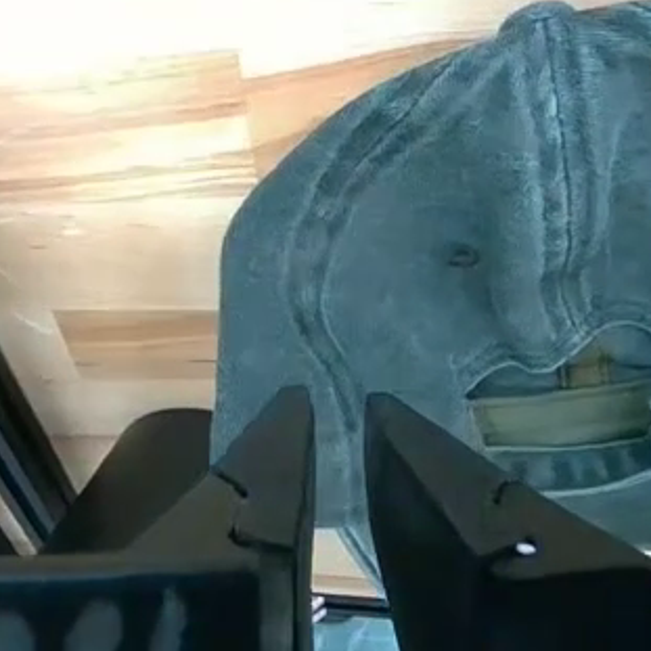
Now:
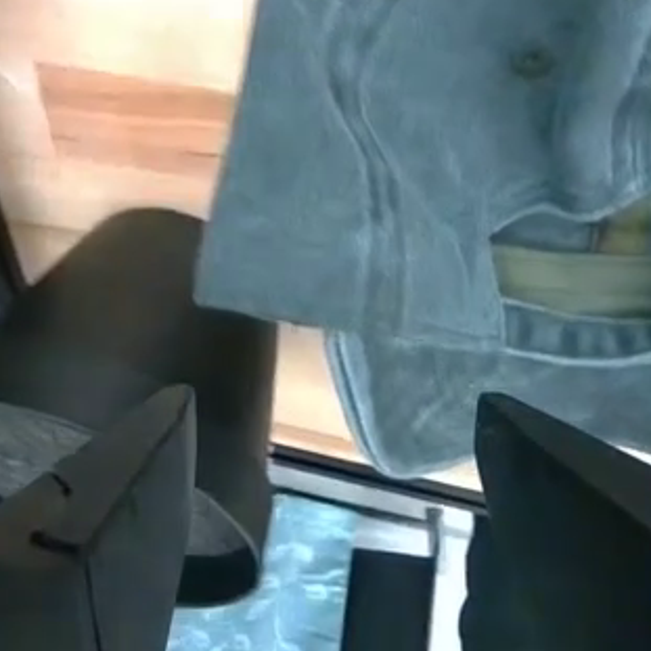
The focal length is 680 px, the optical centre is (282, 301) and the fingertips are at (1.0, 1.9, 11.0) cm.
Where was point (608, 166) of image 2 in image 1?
[549, 328]
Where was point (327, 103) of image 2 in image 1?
[294, 336]
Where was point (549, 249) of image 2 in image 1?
[524, 393]
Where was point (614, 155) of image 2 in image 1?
[552, 319]
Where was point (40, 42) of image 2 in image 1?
[56, 296]
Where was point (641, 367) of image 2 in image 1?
[634, 485]
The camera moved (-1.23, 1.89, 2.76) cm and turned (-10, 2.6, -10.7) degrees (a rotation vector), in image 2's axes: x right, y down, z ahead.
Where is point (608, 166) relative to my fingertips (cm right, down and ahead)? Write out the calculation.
Same point in image 1: (549, 328)
Lens distortion: small
Corrected for the turn = (549, 328) rotated by (10, -2.6, 10.7) degrees = (516, 256)
Shift in x = 516 − 608 = -92 px
Pixels from centre = 516 − 282 = 234 px
Depth = (focal length × move right − pixels from centre × move ahead) / shift = (680 × (-1.23) − 234 × 2.76) / (-92) = (-836.4 − 645.84) / (-92) = -1482.24 / (-92) = 16.1 cm
Right of the camera = (x − centre x) × depth / focal length = (608 − 282) × 16.1 / 680 = 7.7 cm
Down from the camera = (y − centre y) × depth / focal length = (166 − 301) × 16.1 / 680 = -3.2 cm
Offset = (right, down, depth) − fingertips = (7.7, -3.2, 16.1) − (1.0, 1.9, 11.0) = (6.7, -5.1, 5.1) cm
Between the fingers? no
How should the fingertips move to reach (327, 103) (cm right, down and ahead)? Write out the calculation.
Same point in image 1: (294, 336)
Lens distortion: small
Corrected for the turn = (294, 336) rotated by (10, -2.6, 10.7) degrees = (268, 216)
Shift in y = 216 − 103 = 113 px
Pixels from centre = 216 − 301 = -85 px
Depth = (focal length × move down − pixels from centre × move ahead) / shift = (680 × 1.89 − (-85) × 2.76) / 113 = (1285.2 − (-234.6)) / 113 = 1519.8 / 113 = 13.4 cm
Right of the camera = (x − centre x) × depth / focal length = (327 − 282) × 13.4 / 680 = 0.9 cm
Down from the camera = (y − centre y) × depth / focal length = (103 − 301) × 13.4 / 680 = -3.9 cm
Offset = (right, down, depth) − fingertips = (0.9, -3.9, 13.4) − (1.0, 1.9, 11.0) = (-0.1, -5.8, 2.4) cm
Between the fingers? no
